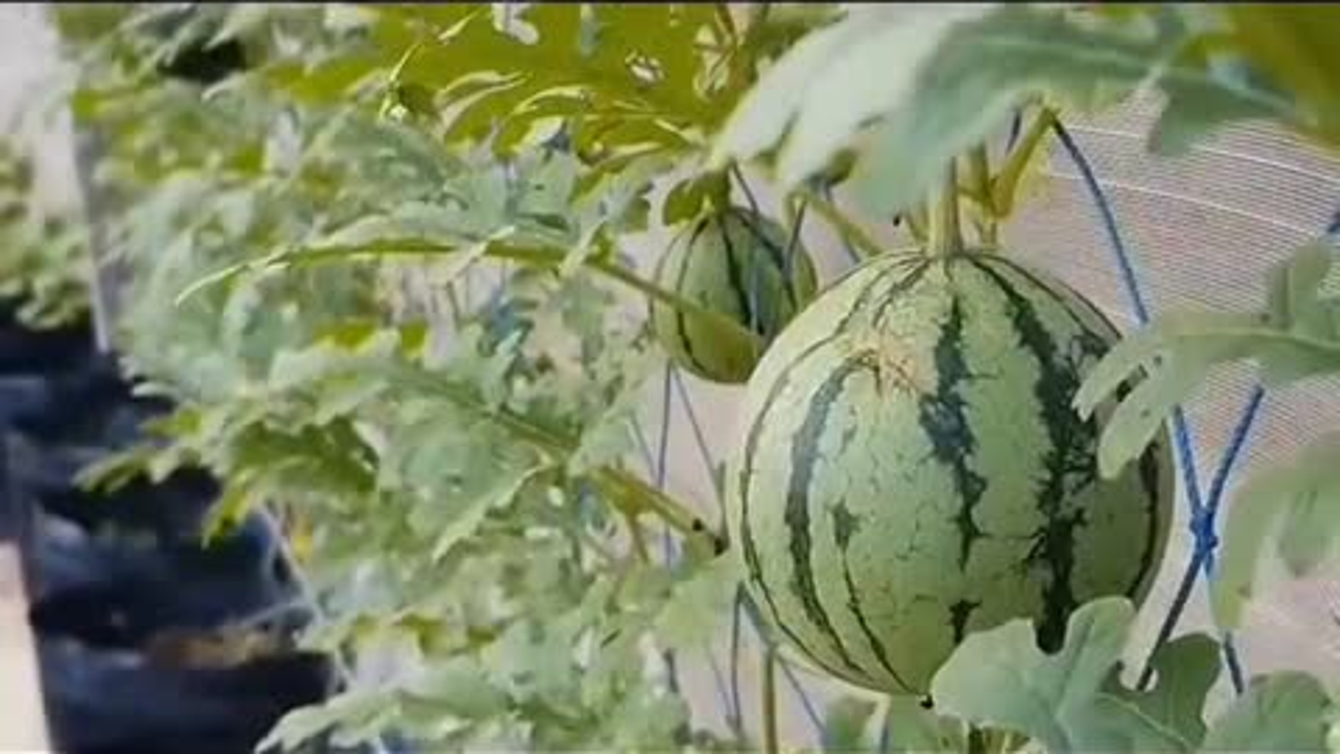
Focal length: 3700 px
Input: For a two-finger grasp, how wide is the large striped watermelon seen at (936, 467)?
Output: Approximately 0.19 metres.
Input: How far does the camera sit from the plant stem seen at (495, 255)?
Output: Approximately 1.87 metres.
Input: At what distance from the camera does the large striped watermelon seen at (936, 467) appear?
Output: Approximately 1.58 metres.
